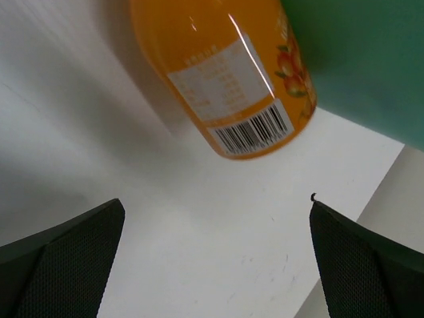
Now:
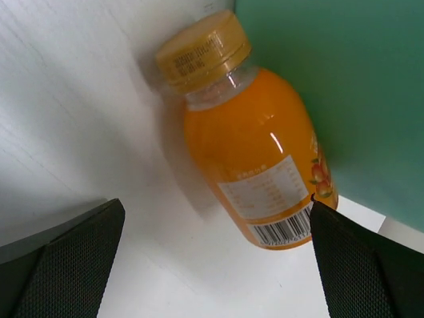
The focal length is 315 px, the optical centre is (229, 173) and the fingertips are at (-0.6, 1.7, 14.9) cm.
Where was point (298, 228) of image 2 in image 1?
[264, 132]
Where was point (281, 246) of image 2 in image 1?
[247, 154]
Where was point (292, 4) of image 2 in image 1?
out of view
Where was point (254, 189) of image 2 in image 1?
[207, 79]
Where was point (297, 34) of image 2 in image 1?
out of view
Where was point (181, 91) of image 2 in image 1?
out of view
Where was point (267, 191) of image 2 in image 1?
[223, 81]
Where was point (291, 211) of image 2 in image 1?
[254, 110]
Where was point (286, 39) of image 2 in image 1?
out of view
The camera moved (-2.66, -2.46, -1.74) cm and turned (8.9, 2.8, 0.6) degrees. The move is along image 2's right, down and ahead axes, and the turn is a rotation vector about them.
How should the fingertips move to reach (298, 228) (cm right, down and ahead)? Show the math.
In image 1: (264, 132)
Lens distortion: small
Corrected for the turn = (264, 132) rotated by (-8.9, -2.8, -0.6) degrees = (248, 181)
Shift in x = 248 - 298 = -50 px
Pixels from centre = 248 - 229 = 19 px
Depth = (focal length * move right - pixels from centre * move ahead) / shift = (315 * (-2.66) - 19 * (-1.74)) / (-50) = (-837.9 - (-33.06)) / (-50) = -804.84 / (-50) = 16.1 cm
Right of the camera = (x - centre x) * depth / focal length = (298 - 229) * 16.1 / 315 = 3.5 cm
Down from the camera = (y - centre y) * depth / focal length = (228 - 173) * 16.1 / 315 = 2.8 cm
From the fingertips = (right, down, depth) - fingertips = (3.5, 2.8, 16.1) - (-0.6, 1.7, 14.9) = (4.1, 1.1, 1.2) cm
If I closed now, would that point be between the fingertips? maybe
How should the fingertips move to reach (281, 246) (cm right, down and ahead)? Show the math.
In image 1: (247, 154)
Lens distortion: small
Corrected for the turn = (247, 154) rotated by (-8.9, -2.8, -0.6) degrees = (232, 203)
Shift in x = 232 - 281 = -49 px
Pixels from centre = 232 - 229 = 3 px
Depth = (focal length * move right - pixels from centre * move ahead) / shift = (315 * (-2.66) - 3 * (-1.74)) / (-49) = (-837.9 - (-5.22)) / (-49) = -832.68 / (-49) = 17.0 cm
Right of the camera = (x - centre x) * depth / focal length = (281 - 229) * 17.0 / 315 = 2.8 cm
Down from the camera = (y - centre y) * depth / focal length = (246 - 173) * 17.0 / 315 = 3.9 cm
From the fingertips = (right, down, depth) - fingertips = (2.8, 3.9, 17.0) - (-0.6, 1.7, 14.9) = (3.4, 2.2, 2.1) cm
If I closed now, would that point be between the fingertips? no
